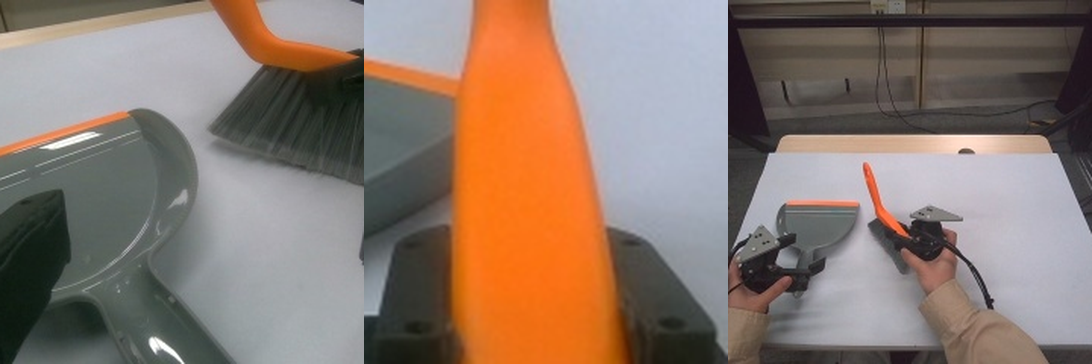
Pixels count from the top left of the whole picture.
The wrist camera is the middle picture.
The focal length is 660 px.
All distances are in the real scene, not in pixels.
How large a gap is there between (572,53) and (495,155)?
18.6 cm

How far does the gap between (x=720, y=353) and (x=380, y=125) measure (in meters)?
0.199

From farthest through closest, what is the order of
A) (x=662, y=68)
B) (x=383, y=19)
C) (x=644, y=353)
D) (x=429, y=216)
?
(x=383, y=19)
(x=662, y=68)
(x=429, y=216)
(x=644, y=353)

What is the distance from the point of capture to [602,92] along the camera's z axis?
24.5 centimetres

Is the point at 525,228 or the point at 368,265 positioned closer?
the point at 525,228

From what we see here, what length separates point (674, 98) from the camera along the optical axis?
0.233 metres

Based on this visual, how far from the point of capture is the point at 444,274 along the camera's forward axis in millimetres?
91

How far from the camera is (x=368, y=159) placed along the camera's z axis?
0.239 m

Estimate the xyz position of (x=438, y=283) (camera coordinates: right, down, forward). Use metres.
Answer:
(-0.015, 0.014, 0.088)

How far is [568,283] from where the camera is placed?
0.276ft

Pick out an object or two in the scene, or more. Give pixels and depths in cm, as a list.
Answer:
- hand brush (541, 334): 7.9 cm

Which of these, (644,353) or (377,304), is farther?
(377,304)

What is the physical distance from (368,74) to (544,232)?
218 mm

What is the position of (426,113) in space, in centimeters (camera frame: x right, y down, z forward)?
(-4.6, -2.6, 25.1)

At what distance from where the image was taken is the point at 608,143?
221mm

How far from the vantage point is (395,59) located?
0.302 meters

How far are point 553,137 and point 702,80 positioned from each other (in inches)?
6.06

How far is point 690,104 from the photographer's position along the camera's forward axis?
0.229 m
